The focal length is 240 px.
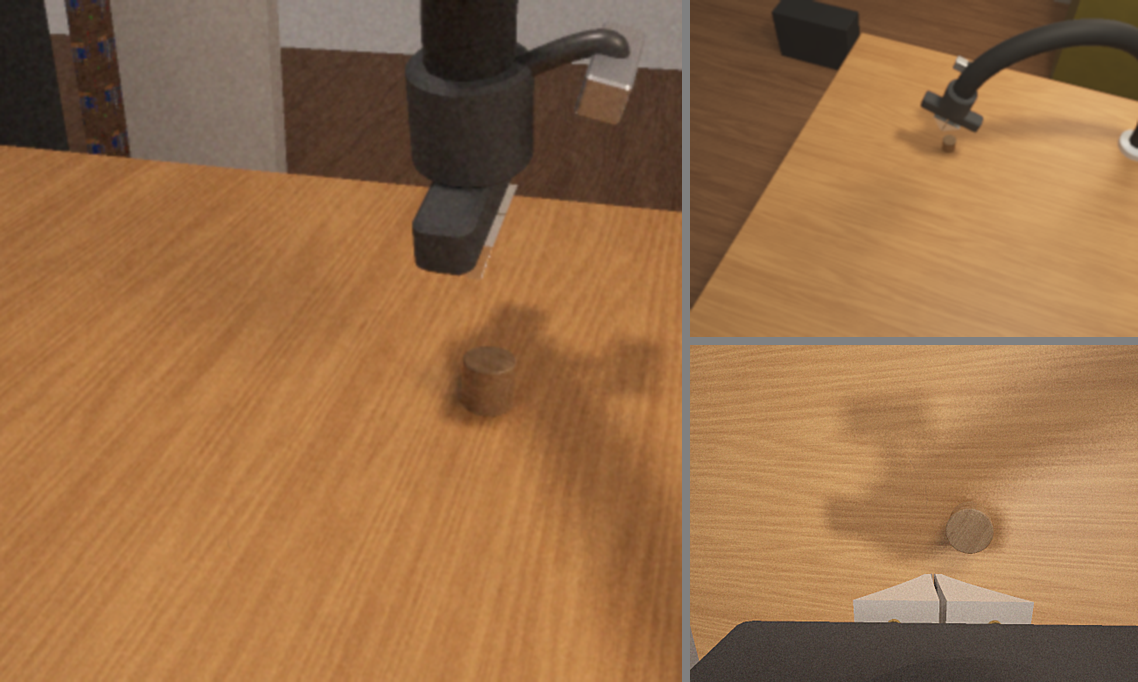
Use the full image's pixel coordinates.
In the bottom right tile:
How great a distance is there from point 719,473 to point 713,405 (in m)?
0.067

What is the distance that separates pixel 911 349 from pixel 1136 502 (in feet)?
0.661

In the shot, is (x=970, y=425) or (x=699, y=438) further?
(x=699, y=438)

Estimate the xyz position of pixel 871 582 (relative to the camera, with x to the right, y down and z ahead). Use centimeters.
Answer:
(-4.3, 6.9, 24.4)

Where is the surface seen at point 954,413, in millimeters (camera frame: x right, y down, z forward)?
(32, -78, 191)

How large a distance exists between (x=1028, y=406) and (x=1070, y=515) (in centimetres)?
8.8

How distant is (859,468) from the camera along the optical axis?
0.220 m

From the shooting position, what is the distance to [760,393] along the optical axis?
0.228m

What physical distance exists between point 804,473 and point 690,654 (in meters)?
2.142

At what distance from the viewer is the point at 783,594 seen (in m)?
0.276

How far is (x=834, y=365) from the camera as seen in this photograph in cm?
20.5

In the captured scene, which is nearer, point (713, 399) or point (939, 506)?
point (939, 506)

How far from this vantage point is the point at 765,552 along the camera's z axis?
0.880 feet

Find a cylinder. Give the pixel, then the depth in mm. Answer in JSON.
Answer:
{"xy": [969, 527], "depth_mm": 175}

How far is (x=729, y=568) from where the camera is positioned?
28.7cm

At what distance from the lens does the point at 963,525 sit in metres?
0.175

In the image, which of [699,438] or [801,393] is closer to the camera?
[801,393]

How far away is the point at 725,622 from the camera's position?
1.015 ft
